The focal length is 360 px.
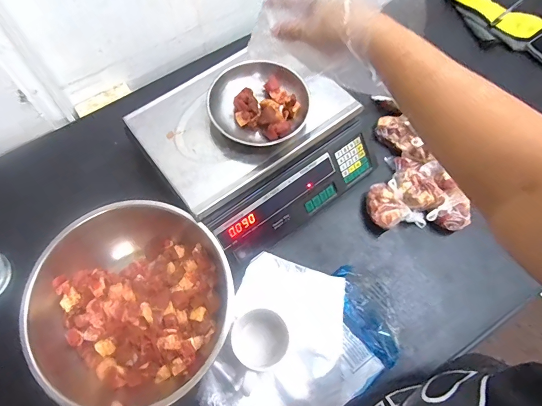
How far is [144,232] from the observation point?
1.974 ft

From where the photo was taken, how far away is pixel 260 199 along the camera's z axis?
577 millimetres

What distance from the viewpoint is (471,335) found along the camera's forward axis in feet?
1.916

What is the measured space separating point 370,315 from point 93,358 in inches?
16.69

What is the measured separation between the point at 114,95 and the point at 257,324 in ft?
1.888

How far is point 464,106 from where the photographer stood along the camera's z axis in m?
0.332

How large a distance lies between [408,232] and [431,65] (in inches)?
14.37

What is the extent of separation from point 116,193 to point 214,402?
0.416 meters

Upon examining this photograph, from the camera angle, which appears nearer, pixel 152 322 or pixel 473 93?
pixel 473 93

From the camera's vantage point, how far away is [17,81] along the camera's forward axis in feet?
1.963

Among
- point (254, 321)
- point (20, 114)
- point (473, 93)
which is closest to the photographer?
point (473, 93)

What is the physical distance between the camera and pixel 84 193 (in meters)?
0.647

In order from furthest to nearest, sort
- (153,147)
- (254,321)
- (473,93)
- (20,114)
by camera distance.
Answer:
1. (20,114)
2. (153,147)
3. (254,321)
4. (473,93)

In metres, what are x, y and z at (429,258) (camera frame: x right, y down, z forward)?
(0.264, 0.094, 0.630)

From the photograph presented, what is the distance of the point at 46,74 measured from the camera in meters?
0.634

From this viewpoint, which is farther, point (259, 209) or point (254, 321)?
point (259, 209)

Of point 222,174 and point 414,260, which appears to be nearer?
point 222,174

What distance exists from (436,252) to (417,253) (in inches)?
1.28

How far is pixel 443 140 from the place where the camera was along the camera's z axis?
0.356m

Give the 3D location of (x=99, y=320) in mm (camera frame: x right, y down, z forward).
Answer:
(-264, 180, 523)

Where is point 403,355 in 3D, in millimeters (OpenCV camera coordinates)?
(201, 234, 567)

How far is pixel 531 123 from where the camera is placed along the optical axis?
0.315m

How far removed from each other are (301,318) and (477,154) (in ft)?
1.600
